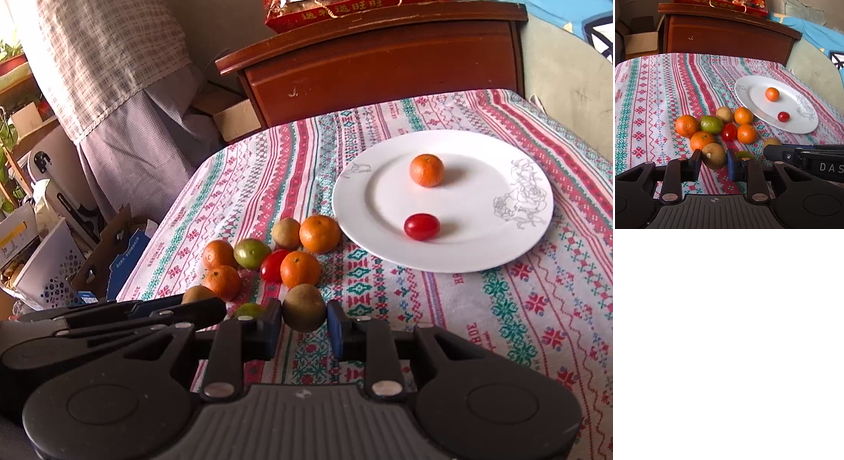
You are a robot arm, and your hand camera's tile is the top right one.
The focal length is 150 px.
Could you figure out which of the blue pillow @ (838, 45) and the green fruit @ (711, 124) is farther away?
the blue pillow

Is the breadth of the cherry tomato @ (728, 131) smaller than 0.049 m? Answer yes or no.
yes

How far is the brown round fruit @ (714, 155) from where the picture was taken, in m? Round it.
0.14 m

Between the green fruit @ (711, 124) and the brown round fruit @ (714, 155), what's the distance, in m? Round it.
0.08 m

